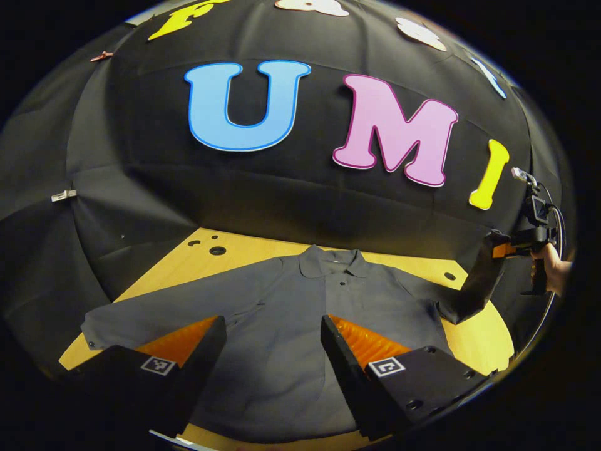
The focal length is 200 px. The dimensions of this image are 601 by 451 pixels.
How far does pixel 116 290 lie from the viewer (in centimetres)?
49.3

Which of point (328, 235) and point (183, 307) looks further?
point (328, 235)

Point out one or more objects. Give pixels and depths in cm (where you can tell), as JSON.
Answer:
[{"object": "dark grey collared shirt", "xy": [307, 307], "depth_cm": 41.0}, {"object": "lifted sleeve", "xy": [469, 294]}, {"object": "yellow wooden table", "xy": [250, 250], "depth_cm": 61.2}]

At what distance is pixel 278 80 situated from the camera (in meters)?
0.366

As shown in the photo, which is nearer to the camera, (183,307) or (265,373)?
(265,373)

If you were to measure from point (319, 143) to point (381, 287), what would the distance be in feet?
1.508

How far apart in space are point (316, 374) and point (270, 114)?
0.615m

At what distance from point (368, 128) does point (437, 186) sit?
274 millimetres

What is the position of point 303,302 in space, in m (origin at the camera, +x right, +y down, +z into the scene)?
(0.010, 0.197, 0.425)

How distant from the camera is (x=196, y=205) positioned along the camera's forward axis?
0.611 metres

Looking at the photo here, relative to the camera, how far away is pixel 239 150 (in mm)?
471

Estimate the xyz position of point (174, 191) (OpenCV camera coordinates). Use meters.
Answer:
(-0.418, -0.136, 0.572)

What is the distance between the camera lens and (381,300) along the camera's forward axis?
0.446m

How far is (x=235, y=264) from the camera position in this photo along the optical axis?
0.533 meters

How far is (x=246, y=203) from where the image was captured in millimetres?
593

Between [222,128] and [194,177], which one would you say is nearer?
[222,128]

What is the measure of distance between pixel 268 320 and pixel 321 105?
557mm

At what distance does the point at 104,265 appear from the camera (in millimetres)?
460
